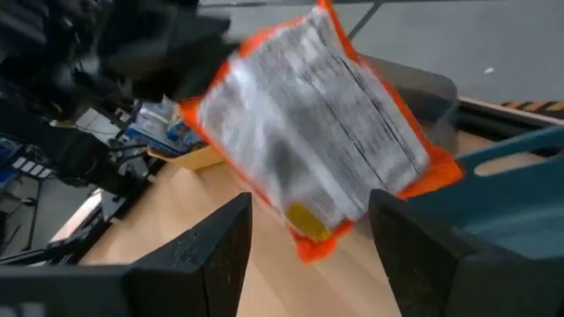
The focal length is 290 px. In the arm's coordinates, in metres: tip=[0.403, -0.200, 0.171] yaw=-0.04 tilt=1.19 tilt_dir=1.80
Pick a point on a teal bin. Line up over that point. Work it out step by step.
Teal bin: pixel (504, 206)
Where the gripper would land: (424, 313)
Gap right in the picture ≈ 0.083 m
Gap up in the picture ≈ 0.061 m
Picture right, in the arm's axes = (cos(yaw), sin(yaw)) = (cos(-0.04), sin(-0.04)) = (0.999, -0.040)
Picture up, in the arm's axes = (-sin(yaw), cos(yaw)) = (0.040, 0.999)
Move = gap right × picture right + gap up × picture up = 0.083 × (0.999, -0.040) + 0.061 × (0.040, 0.999) = (0.085, 0.058) m
Target = tip + move = (0.403, -0.200) + (0.085, 0.058) = (0.488, -0.142) m
Distance to move = √(0.085² + 0.058²) = 0.103 m
Already lined up (within 0.02 m)? 0.103 ≥ 0.02, so no
